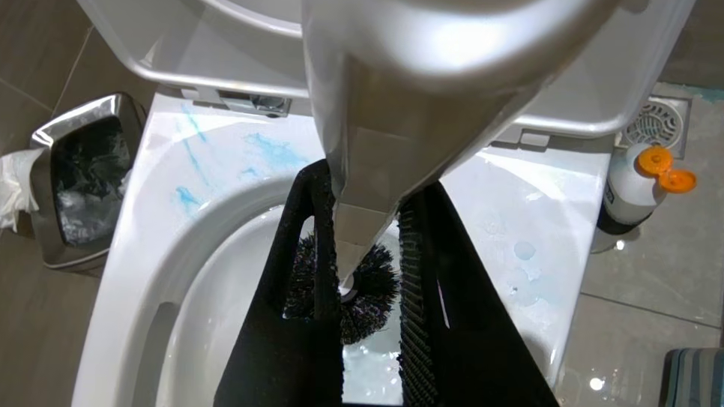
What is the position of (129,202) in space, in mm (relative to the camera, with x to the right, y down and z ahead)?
(-220, -1, 434)

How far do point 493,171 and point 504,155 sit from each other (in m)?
0.015

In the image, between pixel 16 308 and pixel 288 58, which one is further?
pixel 16 308

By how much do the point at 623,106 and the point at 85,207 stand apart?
25.12 inches

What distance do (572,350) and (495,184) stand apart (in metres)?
0.462

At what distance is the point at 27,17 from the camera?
605 millimetres

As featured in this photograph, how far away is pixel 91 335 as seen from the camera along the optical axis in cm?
40.4

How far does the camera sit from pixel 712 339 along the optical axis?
27.58 inches

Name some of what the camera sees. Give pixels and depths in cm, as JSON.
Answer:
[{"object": "cleaner", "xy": [631, 192], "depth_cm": 55.1}]

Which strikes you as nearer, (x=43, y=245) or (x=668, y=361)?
(x=43, y=245)

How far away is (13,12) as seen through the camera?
23.05 inches

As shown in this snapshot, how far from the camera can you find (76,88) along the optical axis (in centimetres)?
70.4

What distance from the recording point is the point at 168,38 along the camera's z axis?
36.2 centimetres

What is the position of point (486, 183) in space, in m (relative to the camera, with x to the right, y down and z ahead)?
(0.095, -0.016, 0.388)

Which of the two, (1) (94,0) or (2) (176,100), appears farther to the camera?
(2) (176,100)

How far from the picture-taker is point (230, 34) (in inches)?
13.22

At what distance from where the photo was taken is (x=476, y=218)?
38.3 cm

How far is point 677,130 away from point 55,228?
923 mm
